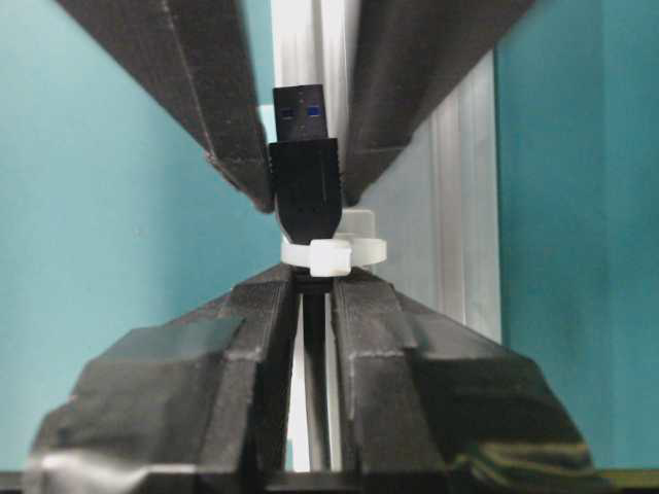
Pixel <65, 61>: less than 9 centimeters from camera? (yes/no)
no
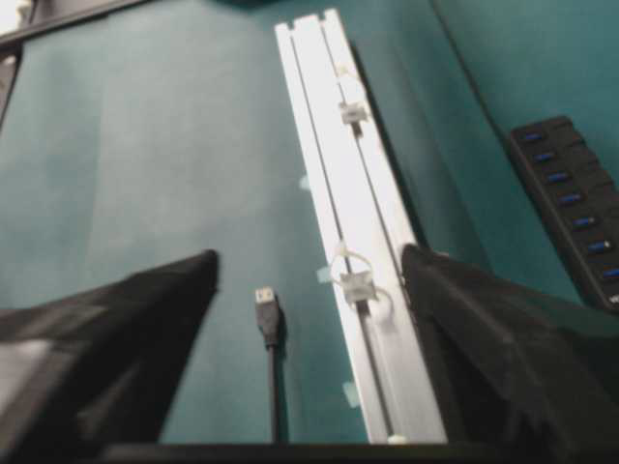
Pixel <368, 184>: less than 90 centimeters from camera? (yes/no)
yes
